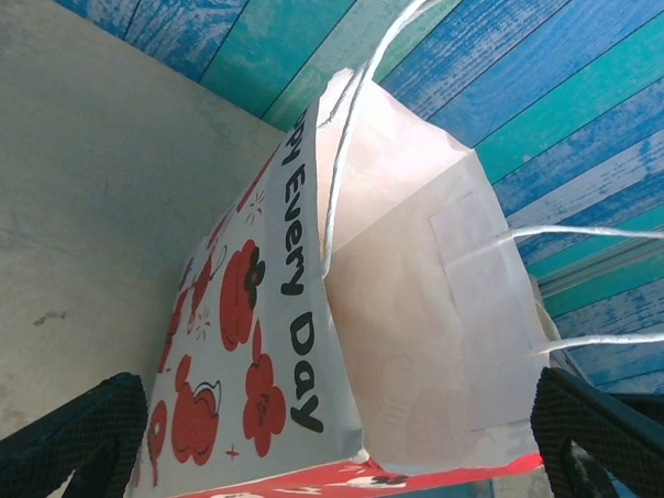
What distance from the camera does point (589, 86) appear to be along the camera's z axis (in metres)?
0.57

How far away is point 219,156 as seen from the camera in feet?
1.66

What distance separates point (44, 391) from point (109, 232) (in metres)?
0.14

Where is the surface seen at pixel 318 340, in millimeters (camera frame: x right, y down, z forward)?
(-5, 32, 151)

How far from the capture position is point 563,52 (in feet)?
1.73

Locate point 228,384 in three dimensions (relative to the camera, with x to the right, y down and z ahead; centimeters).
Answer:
(-5.0, 6.6, 20.9)

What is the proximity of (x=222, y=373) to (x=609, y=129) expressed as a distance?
0.67 m

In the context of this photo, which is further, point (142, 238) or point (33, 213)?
point (142, 238)

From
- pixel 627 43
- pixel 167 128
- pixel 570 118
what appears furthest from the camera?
pixel 570 118

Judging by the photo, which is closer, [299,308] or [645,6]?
[299,308]

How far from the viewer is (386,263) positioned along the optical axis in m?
0.32

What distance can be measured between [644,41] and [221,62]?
524mm

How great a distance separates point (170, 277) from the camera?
1.318 ft

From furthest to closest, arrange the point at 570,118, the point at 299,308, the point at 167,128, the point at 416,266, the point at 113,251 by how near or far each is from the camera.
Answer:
1. the point at 570,118
2. the point at 167,128
3. the point at 113,251
4. the point at 416,266
5. the point at 299,308

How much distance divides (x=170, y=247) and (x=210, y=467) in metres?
0.25

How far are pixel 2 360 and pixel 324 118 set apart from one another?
27.8 cm

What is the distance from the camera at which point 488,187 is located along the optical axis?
11.28 inches

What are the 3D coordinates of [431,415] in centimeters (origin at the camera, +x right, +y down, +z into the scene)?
(6.0, 10.1, 26.0)

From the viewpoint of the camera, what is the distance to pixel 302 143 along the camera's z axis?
204 millimetres

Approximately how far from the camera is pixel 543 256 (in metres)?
0.91

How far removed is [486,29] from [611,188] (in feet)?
1.34

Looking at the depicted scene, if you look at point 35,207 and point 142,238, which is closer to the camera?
point 35,207

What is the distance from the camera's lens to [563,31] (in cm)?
50.7
